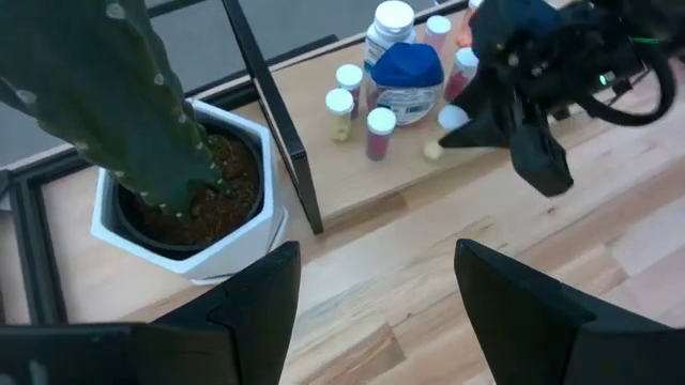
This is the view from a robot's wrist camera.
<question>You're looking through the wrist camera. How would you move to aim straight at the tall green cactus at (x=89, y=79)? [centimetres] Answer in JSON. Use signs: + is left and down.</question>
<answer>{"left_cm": 10.1, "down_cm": -5.3}</answer>
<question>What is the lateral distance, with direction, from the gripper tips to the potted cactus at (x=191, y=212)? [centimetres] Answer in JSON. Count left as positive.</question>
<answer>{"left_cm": 12.7}</answer>
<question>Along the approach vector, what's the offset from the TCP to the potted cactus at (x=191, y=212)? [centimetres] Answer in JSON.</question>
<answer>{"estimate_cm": 14.3}</answer>
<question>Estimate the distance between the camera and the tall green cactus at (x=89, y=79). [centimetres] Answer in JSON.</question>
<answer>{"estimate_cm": 12.1}</answer>
